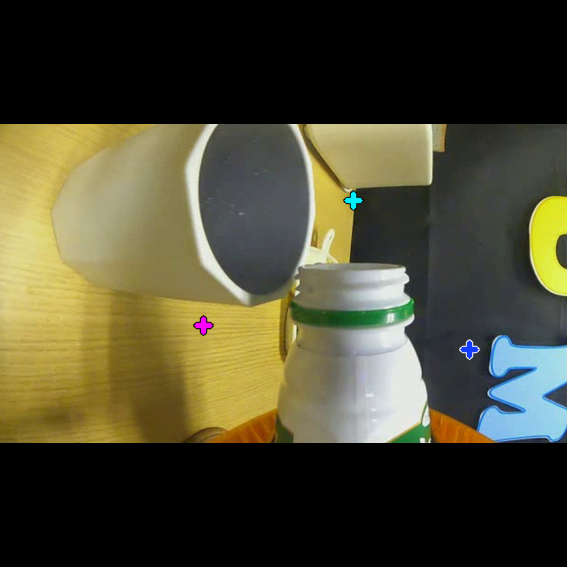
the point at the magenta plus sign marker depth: 25.9 cm
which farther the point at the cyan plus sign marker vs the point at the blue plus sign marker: the point at the cyan plus sign marker
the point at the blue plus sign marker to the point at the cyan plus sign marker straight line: 50.0 cm
